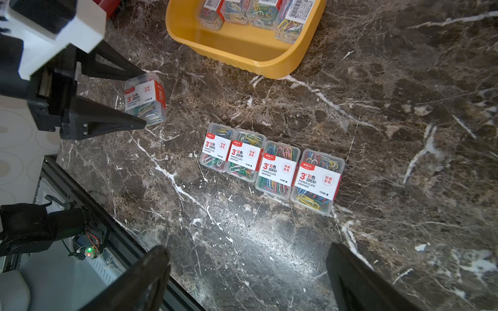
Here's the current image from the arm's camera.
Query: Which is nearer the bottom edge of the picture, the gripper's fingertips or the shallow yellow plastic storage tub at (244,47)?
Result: the gripper's fingertips
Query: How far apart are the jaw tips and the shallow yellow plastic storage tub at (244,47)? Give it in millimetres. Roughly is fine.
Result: 303mm
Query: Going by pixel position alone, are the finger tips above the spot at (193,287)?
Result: yes
